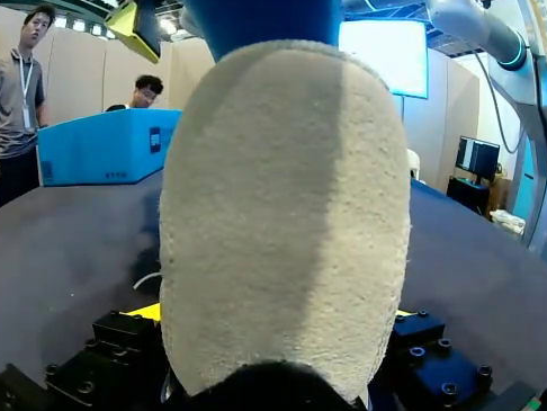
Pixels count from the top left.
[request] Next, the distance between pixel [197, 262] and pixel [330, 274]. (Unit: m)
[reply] approximately 0.028 m
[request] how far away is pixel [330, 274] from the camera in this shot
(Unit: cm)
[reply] approximately 4.7 cm
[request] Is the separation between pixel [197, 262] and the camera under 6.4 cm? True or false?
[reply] true
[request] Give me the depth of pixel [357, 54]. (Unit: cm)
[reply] approximately 155.3 cm
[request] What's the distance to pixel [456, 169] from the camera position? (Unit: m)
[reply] approximately 2.079 m
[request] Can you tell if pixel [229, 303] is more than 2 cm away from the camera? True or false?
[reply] true
